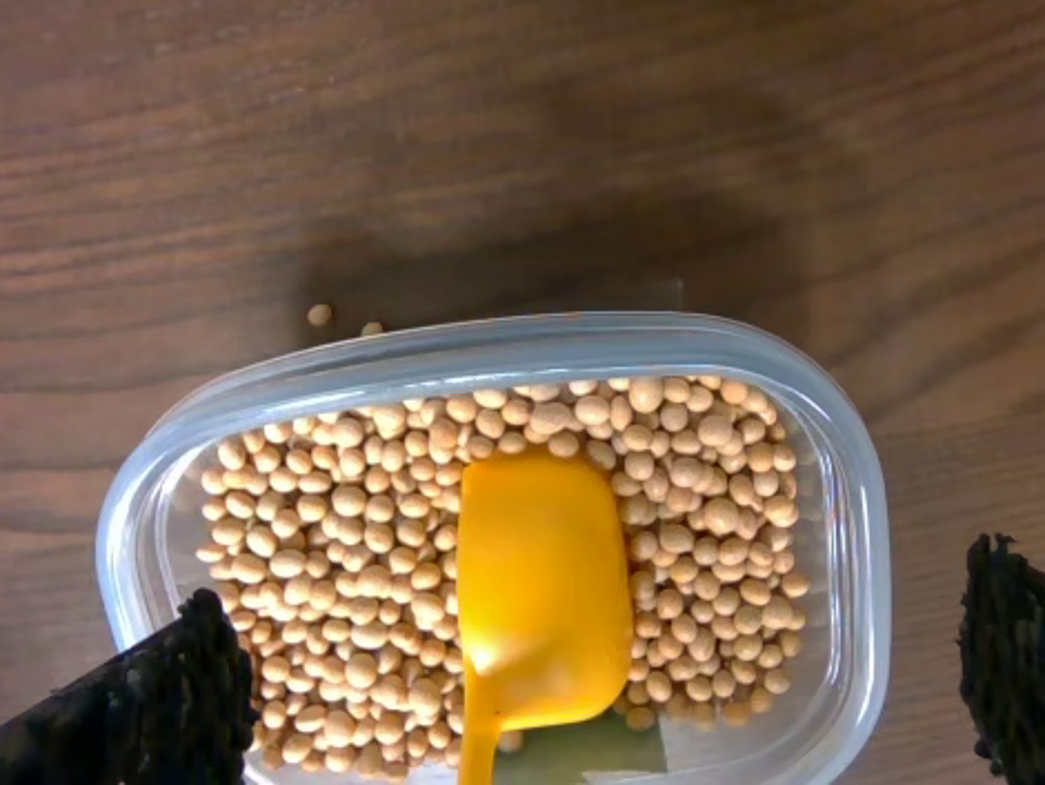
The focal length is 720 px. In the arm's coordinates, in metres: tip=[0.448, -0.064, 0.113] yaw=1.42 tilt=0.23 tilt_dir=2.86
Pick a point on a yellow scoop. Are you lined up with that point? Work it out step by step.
Yellow scoop: at (545, 605)
Where the gripper would land: (568, 480)
Gap right in the picture ≈ -0.004 m
Gap up in the picture ≈ -0.025 m
Picture right, in the arm's axes = (cos(yaw), sin(yaw)) = (cos(1.42), sin(1.42)) = (0.150, 0.989)
Picture up, in the arm's axes = (-sin(yaw), cos(yaw)) = (-0.989, 0.150)
Move = gap right × picture right + gap up × picture up = -0.004 × (0.150, 0.989) + (-0.025) × (-0.989, 0.150) = (0.024, -0.008) m
Goal = tip + move = (0.448, -0.064) + (0.024, -0.008) = (0.472, -0.072) m
Length of the move = √(0.024² + (-0.008)²) = 0.025 m
Lined up (within 0.02 m)? 0.025 ≥ 0.02, so no
